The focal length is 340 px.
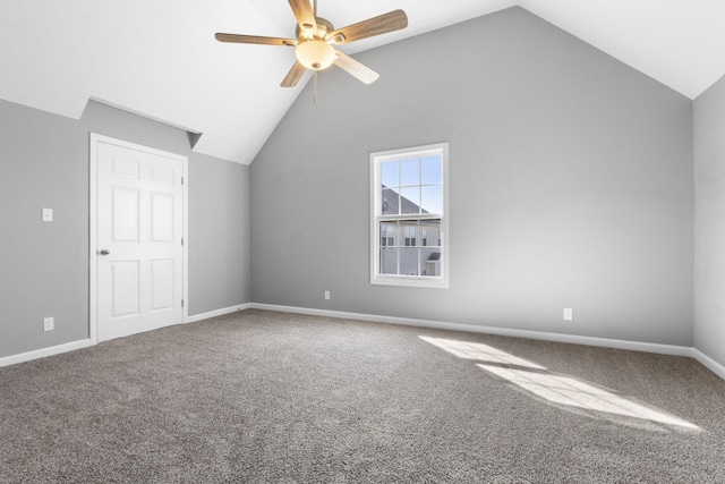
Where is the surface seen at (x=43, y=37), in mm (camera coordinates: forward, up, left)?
(2783, 1651, 2582)

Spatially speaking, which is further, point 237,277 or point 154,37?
point 237,277

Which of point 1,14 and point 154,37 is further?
point 154,37

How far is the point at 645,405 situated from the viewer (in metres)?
2.19

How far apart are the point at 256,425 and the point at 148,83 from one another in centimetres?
358

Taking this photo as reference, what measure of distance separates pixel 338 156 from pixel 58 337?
3602mm

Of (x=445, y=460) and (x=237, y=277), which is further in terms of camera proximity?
(x=237, y=277)

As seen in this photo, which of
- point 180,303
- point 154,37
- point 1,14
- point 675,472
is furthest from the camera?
point 180,303

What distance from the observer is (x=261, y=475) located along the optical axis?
152cm

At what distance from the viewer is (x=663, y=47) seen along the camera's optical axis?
9.07 feet

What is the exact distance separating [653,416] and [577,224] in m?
1.92

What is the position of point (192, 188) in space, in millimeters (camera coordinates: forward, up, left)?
(4613, 714, 2288)

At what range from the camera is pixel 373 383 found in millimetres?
2539

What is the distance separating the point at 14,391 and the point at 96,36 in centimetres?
290

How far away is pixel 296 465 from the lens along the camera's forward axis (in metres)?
1.59

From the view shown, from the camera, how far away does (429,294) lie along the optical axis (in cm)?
417

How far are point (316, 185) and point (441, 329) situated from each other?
2554 millimetres

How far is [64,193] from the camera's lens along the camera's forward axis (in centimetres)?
331

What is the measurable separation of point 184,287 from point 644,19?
541 centimetres

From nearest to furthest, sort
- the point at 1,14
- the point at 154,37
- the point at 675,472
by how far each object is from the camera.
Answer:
1. the point at 675,472
2. the point at 1,14
3. the point at 154,37

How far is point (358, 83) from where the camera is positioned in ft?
15.0

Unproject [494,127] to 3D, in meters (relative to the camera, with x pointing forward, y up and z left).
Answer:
(3.81, 1.27, -1.46)

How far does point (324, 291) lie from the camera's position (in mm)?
4828
